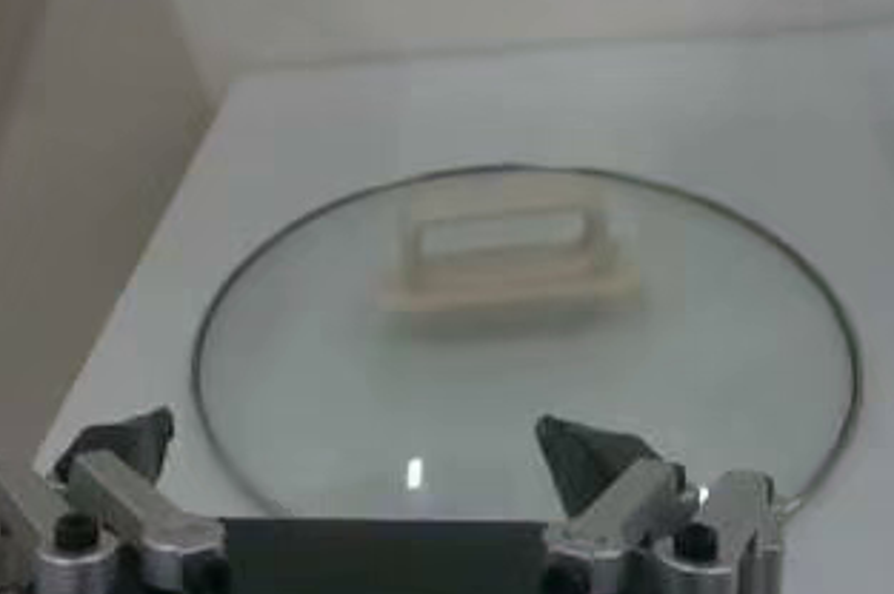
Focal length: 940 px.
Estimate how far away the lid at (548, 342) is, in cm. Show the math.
Physical span ≈ 28.0 cm
Edges: (198, 342), (855, 342)
Span in the image = 855 - 198 = 657 px
Depth = focal length × physical span / span in the image = 940 × 28.0 / 657 = 40.1 cm
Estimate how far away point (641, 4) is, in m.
0.655
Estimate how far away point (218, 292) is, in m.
0.466
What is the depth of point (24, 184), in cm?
80.6
